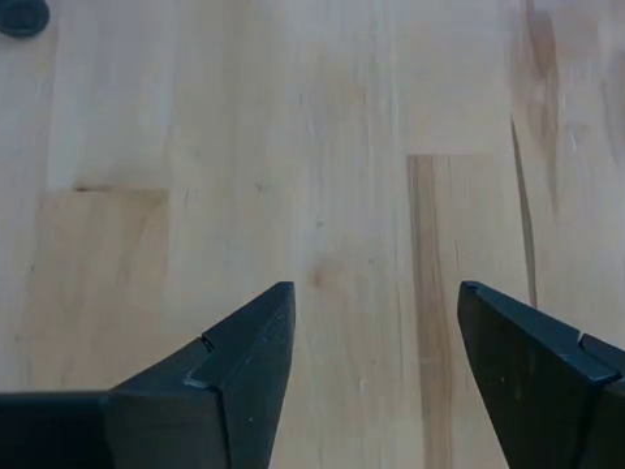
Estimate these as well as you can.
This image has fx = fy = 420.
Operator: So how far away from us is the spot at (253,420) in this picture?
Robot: 72 mm
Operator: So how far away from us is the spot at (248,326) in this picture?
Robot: 81 mm
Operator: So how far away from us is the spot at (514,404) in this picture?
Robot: 79 mm
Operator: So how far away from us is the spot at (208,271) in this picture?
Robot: 152 mm
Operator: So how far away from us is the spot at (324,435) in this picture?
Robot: 143 mm
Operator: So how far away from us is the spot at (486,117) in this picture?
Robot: 163 mm
